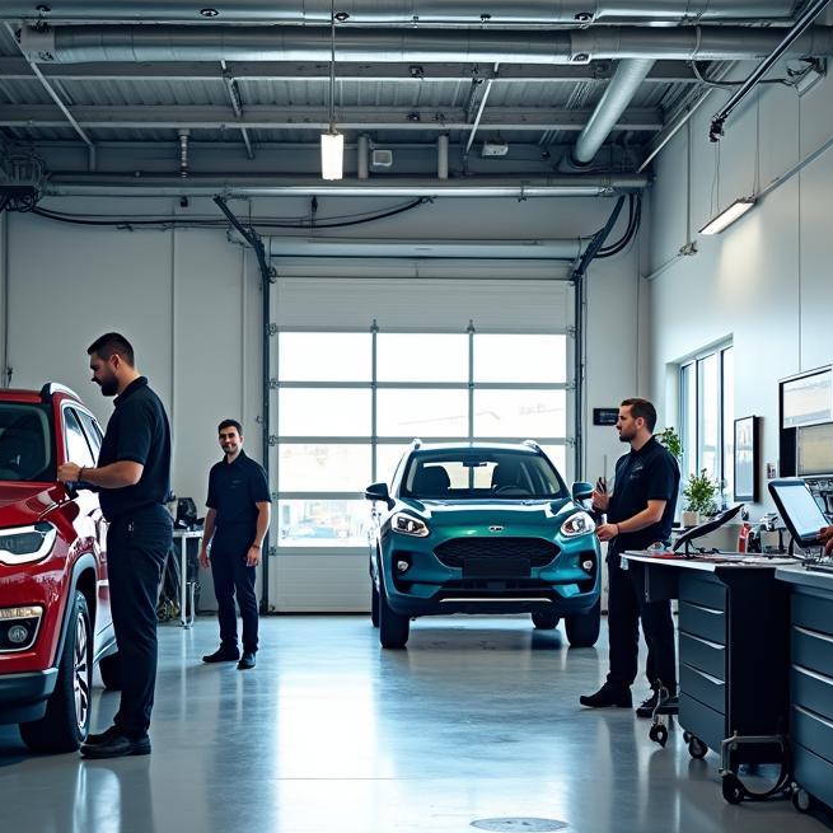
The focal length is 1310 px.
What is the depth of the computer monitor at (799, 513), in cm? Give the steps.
Opposite edges: (775, 478), (819, 545)
Physical size ≈ 31.8 cm
Size in pixels = √((819 - 775)² + (545 - 478)²) = 80 px
Depth = focal length × physical size / size in pixels = 1310 × 31.8 / 80 = 520.7 cm
